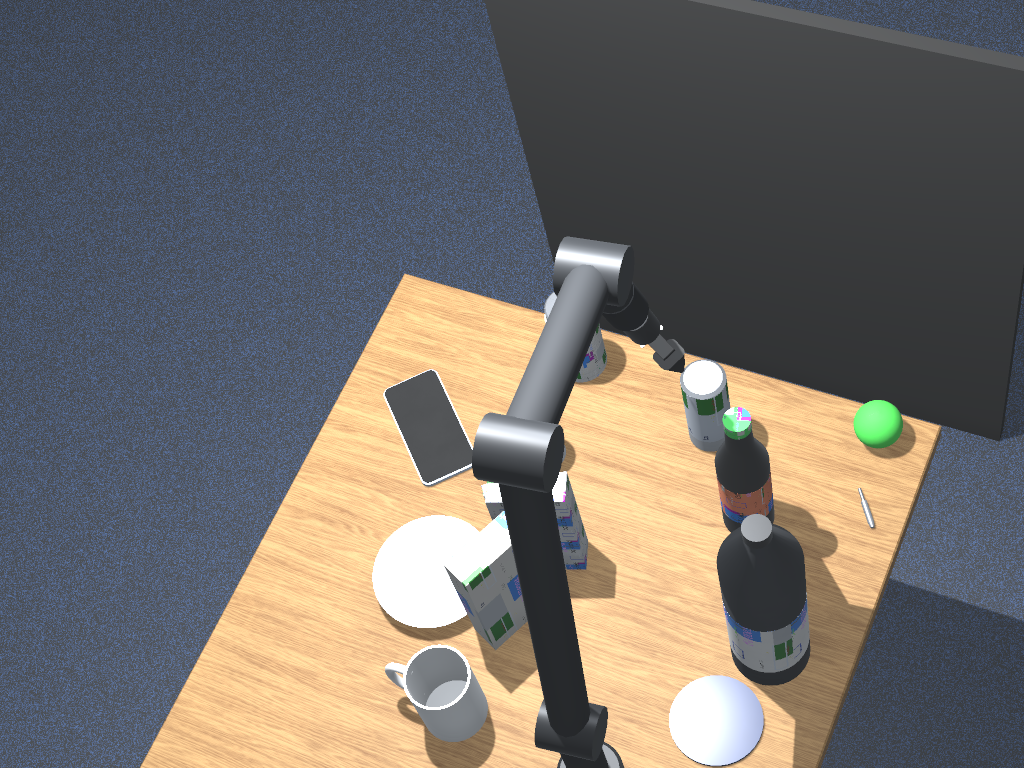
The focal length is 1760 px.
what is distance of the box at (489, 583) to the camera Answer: 191cm
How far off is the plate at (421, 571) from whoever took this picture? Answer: 209cm
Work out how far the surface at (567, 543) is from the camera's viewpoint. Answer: 200cm
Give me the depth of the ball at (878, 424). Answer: 203cm
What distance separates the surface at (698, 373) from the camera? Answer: 201cm
